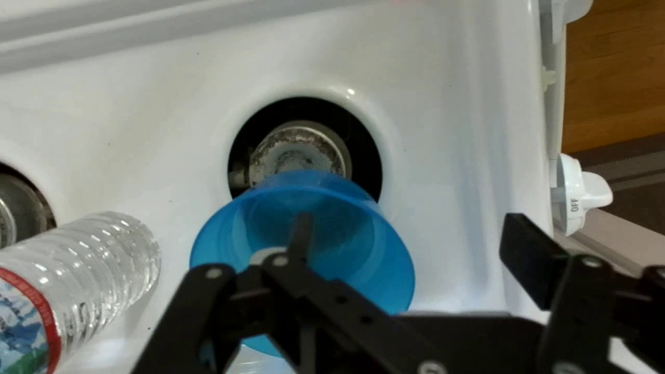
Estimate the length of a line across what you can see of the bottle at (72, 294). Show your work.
True span ≈ 6.1 cm
Endpoints: (48, 231), (90, 338)
Span in the image = √((90 - 48)² + (338 - 231)²) = 115 px
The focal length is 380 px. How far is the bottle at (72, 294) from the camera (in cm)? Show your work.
Depth = focal length × true span / span in the image = 380 × 6.1 / 115 = 20.2 cm
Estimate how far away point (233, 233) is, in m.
0.21
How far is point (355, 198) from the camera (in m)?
0.19
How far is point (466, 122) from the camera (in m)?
0.23
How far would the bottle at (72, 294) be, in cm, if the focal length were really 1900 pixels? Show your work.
Depth = focal length × true span / span in the image = 1900 × 6.1 / 115 = 100.8 cm
